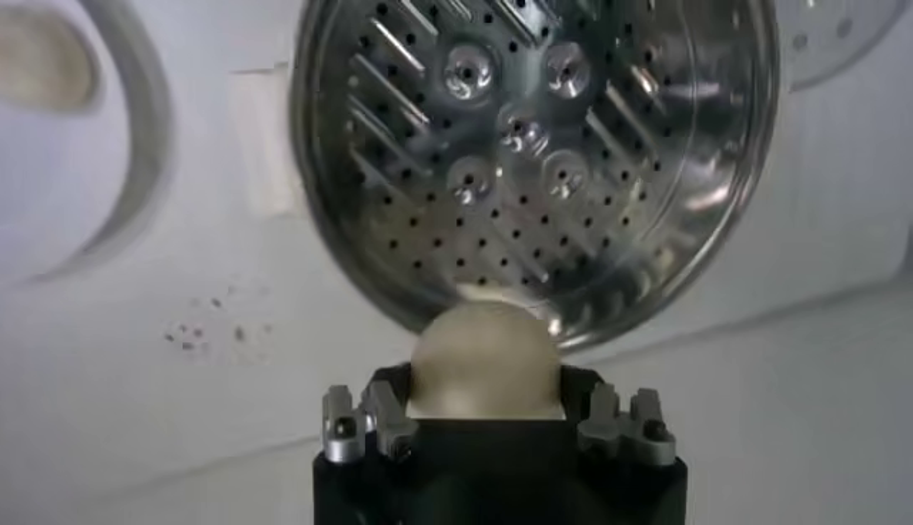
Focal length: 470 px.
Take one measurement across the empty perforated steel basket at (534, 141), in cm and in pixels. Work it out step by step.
Real span: about 28.3 cm
Edges: (301, 176), (759, 176)
Span in the image = 759 - 301 = 458 px
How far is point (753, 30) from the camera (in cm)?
27.7
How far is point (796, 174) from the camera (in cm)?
55.6
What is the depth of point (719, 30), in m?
0.299
